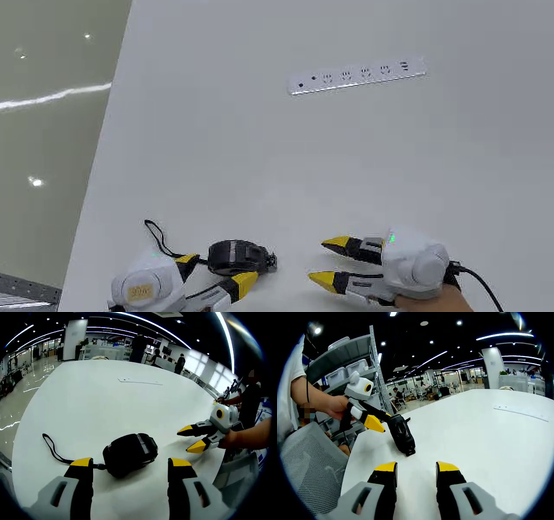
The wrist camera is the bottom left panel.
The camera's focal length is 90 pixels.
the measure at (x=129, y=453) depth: 10.9 cm
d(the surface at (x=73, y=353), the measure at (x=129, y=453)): 535.4 cm
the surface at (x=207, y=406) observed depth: 62.7 cm
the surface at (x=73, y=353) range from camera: 299.1 cm
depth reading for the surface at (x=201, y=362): 373.1 cm
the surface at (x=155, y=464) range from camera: 18.1 cm
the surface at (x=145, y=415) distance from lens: 29.1 cm
